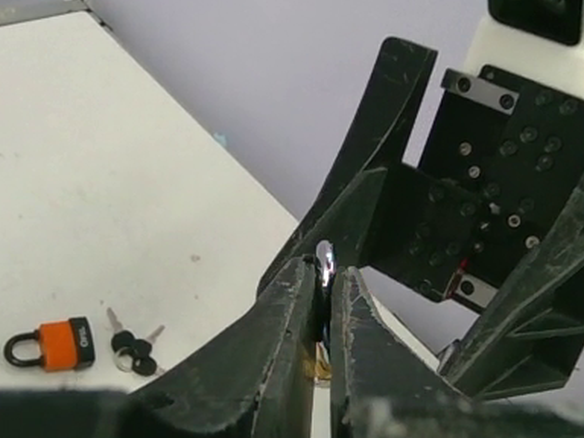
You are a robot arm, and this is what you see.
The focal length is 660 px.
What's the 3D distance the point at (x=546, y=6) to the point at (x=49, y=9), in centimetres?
83.9 centimetres
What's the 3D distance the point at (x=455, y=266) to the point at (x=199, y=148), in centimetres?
67.0 centimetres
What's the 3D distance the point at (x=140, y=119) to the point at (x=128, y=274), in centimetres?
24.6 centimetres
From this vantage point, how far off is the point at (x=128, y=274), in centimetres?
71.6 centimetres
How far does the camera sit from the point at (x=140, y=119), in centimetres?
87.2 centimetres
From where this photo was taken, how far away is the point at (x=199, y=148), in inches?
35.5 inches
